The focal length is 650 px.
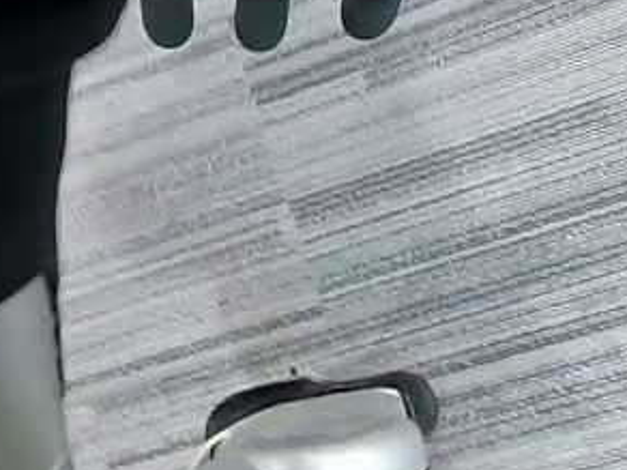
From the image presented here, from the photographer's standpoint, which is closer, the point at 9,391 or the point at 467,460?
the point at 9,391

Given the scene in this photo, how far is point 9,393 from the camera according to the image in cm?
7.1

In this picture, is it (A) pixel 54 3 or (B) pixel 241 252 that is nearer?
(A) pixel 54 3

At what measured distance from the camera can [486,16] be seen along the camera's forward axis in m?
0.580

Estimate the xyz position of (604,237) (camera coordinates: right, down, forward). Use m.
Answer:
(0.224, -0.001, 0.565)

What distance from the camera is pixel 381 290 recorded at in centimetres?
56.1

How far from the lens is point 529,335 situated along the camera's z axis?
55.9 centimetres

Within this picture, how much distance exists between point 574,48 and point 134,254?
412mm

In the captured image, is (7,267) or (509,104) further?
(509,104)

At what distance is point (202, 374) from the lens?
1.811 ft

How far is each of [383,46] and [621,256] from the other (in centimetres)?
25.2

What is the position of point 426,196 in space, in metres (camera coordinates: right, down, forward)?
(0.092, -0.034, 0.568)

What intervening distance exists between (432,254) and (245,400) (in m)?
0.193

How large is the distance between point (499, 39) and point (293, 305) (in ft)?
0.941

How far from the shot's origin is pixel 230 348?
1.821 ft

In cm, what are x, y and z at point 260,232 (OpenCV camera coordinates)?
(-4.6, -0.2, 56.6)

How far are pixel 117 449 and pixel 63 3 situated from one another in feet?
1.781

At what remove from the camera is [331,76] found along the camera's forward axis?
1.901 feet

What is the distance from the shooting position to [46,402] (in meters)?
0.078

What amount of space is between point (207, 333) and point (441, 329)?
19.0 cm

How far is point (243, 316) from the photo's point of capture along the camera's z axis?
1.830 ft
